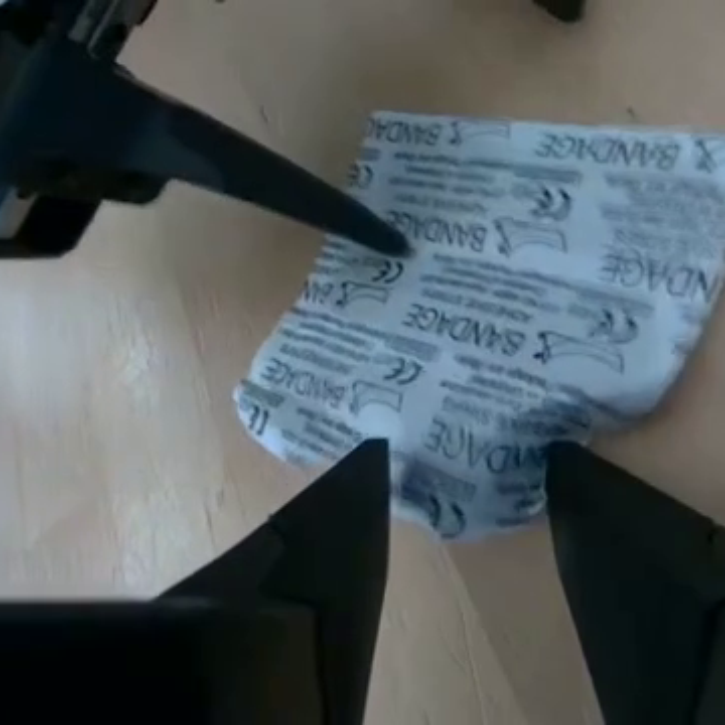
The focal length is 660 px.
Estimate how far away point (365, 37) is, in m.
0.145
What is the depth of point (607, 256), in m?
0.096
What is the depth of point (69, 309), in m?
0.199
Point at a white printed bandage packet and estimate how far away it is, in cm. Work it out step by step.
Pixel: (494, 345)
Opposite edges: (395, 509), (585, 127)
Span in pixels = sqrt((585 - 395)**2 + (509 - 127)**2) = 427 px
True span ~ 6.9 cm
Depth = focal length * true span / span in pixels = 660 * 6.9 / 427 = 10.7 cm
